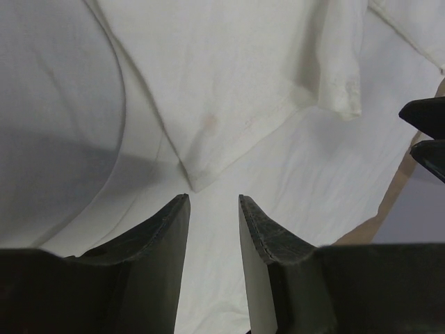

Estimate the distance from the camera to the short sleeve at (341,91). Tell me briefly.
Around 17.1 centimetres.
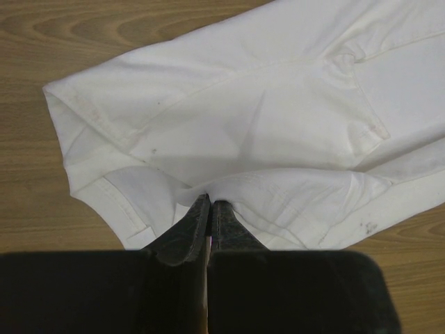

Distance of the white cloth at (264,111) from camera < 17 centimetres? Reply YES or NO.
NO
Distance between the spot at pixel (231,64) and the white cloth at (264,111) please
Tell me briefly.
Close to 5.1 centimetres.
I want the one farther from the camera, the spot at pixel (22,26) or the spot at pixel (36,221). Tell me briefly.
Farther: the spot at pixel (36,221)
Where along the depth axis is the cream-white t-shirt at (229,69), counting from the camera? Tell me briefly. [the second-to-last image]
About 15.1 centimetres from the camera.
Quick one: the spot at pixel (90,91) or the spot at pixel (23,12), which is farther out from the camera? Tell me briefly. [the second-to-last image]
The spot at pixel (90,91), it's more distant.
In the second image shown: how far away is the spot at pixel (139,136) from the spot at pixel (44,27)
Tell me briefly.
Around 10.9 centimetres.
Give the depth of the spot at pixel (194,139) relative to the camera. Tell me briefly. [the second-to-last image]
Estimated at 15.8 centimetres.
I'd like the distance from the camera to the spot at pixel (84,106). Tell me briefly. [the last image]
The spot at pixel (84,106) sits about 21.2 centimetres away.
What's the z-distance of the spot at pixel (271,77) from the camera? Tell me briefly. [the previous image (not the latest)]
Approximately 17.6 centimetres.
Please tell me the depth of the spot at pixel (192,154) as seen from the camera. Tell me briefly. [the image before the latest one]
The spot at pixel (192,154) sits about 16.2 centimetres away.
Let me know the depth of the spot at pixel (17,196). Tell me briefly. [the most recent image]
23.8 centimetres.
